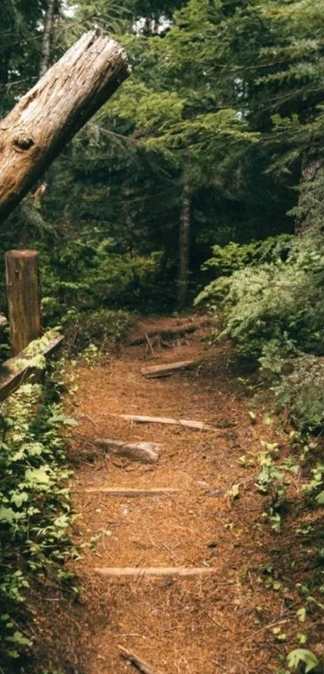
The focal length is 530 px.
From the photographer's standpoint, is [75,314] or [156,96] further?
[75,314]

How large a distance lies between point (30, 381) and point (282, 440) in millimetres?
3285

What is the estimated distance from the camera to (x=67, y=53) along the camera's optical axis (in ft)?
11.5

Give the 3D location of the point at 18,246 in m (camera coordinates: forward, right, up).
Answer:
(10.46, -2.85, 1.80)

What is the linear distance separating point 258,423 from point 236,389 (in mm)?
1266

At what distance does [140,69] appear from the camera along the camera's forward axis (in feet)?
34.2

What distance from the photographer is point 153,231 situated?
13.8 metres

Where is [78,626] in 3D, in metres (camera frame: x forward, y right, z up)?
(3.92, -0.62, -2.14)

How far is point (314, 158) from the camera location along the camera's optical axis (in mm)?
8783

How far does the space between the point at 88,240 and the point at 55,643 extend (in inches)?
459

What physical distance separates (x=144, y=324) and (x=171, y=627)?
8224 mm

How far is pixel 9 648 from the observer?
3.44 metres

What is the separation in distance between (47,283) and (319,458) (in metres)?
8.67

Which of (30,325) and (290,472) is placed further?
(30,325)

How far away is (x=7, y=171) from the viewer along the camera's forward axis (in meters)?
3.38

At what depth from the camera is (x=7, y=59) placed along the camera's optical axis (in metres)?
11.1

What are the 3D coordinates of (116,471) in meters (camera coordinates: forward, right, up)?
(6.07, -0.52, -1.54)

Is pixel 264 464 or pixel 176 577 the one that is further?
pixel 264 464

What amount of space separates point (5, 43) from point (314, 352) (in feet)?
28.7

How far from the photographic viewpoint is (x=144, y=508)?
5389 millimetres

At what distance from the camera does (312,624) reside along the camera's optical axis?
3.78 metres

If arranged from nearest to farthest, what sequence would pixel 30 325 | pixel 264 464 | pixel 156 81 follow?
pixel 264 464, pixel 30 325, pixel 156 81

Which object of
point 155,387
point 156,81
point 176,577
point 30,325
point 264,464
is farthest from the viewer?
point 156,81
